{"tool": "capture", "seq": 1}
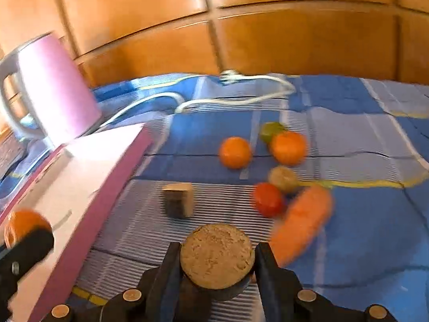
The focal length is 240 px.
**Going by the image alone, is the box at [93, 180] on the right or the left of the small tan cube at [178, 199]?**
left

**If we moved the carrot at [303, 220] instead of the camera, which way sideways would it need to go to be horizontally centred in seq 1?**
left

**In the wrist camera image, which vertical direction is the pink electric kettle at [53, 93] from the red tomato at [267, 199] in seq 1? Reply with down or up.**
up

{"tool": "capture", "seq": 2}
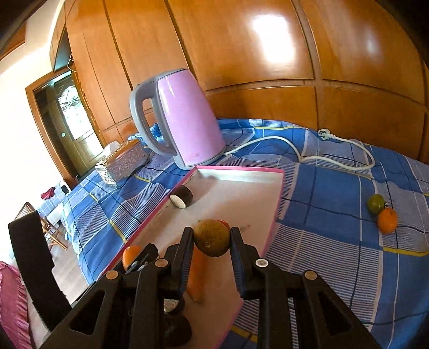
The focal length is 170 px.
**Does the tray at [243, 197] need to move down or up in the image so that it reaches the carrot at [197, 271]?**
down

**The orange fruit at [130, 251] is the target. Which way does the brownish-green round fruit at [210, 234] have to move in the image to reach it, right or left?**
left

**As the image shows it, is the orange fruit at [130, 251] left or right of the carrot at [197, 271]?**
left

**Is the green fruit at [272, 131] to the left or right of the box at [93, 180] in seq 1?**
right

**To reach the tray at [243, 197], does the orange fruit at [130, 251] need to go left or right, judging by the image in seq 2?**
right

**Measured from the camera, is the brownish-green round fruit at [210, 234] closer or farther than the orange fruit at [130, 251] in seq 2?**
closer

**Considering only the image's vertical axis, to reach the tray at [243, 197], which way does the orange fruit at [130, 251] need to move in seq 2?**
up

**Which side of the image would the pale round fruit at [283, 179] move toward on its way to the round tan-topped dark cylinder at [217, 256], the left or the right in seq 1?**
left

